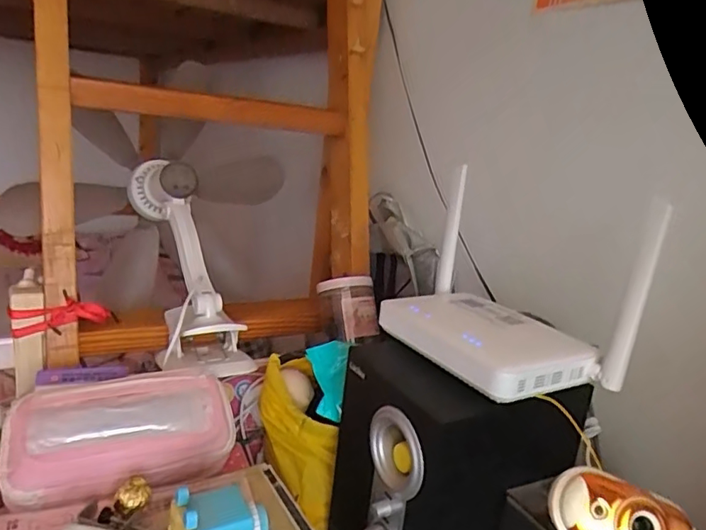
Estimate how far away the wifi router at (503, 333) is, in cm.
53.4
